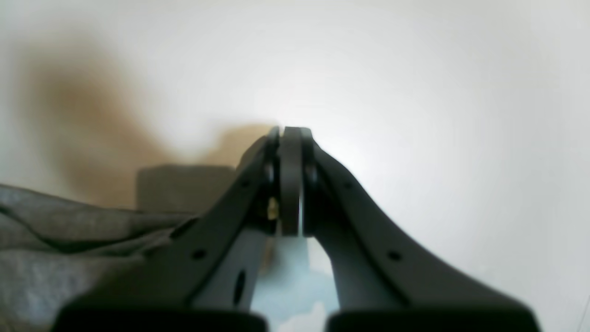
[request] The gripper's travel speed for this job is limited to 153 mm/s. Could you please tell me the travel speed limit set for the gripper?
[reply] The gripper's travel speed limit is 153 mm/s.
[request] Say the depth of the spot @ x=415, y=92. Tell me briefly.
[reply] 5.5 inches from the camera.
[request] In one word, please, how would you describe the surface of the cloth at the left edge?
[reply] Wrinkled
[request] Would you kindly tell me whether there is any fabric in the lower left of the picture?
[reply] Yes, there is some fabric in the lower left.
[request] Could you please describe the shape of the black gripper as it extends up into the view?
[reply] It is wide at the bottom and tapers to a narrow tip at the top.
